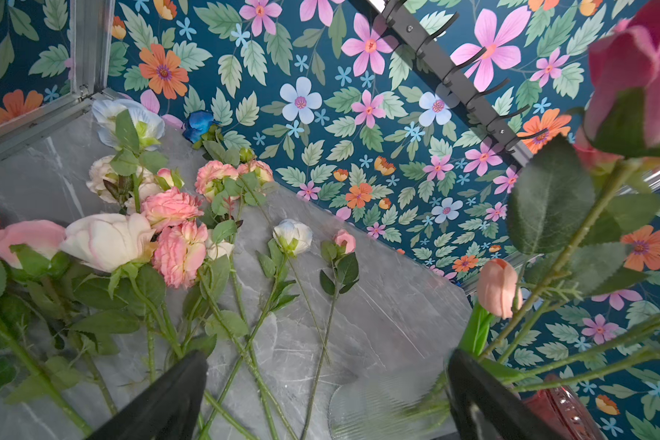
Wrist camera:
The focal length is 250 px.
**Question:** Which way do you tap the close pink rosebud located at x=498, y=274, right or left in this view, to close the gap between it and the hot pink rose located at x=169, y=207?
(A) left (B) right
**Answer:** (A)

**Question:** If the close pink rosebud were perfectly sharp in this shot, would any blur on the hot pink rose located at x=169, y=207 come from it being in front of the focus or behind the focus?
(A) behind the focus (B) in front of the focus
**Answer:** (A)

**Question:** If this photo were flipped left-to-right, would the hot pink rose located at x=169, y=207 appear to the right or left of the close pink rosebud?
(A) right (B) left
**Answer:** (A)

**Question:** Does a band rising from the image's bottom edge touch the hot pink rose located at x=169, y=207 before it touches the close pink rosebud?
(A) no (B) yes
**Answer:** (A)

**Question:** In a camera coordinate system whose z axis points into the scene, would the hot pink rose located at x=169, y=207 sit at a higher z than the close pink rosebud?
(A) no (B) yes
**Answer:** (B)

